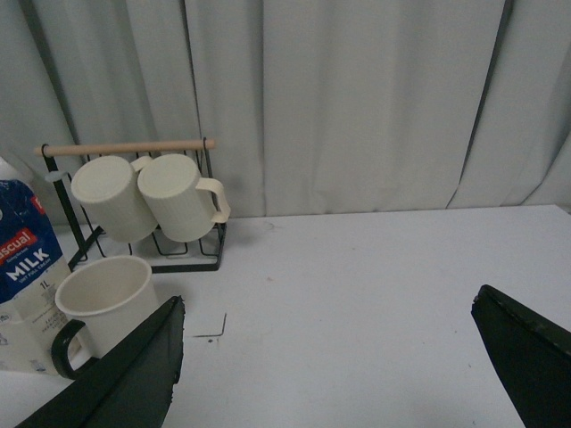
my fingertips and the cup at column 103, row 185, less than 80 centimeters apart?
yes
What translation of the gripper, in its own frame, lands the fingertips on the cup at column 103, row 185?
left: 22.8 centimeters, down: 10.8 centimeters and forward: 31.1 centimeters
